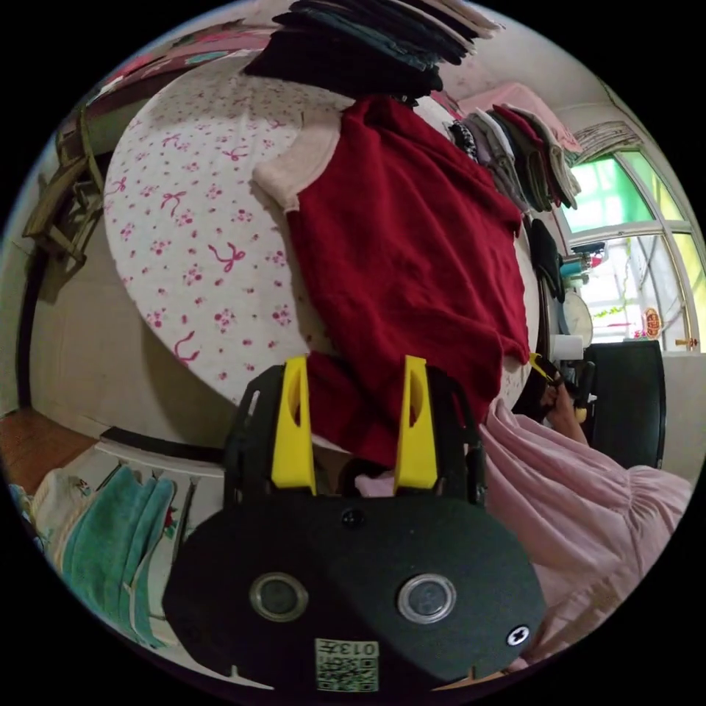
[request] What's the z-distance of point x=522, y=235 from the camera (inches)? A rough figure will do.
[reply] 21 in
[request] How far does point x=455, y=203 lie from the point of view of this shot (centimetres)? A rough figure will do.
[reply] 24 cm
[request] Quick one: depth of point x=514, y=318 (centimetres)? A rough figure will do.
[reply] 36 cm
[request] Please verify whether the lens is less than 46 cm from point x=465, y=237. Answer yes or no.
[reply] yes
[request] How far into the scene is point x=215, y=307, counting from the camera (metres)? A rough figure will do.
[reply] 0.13 m
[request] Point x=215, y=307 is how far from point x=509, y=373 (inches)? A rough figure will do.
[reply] 20 in
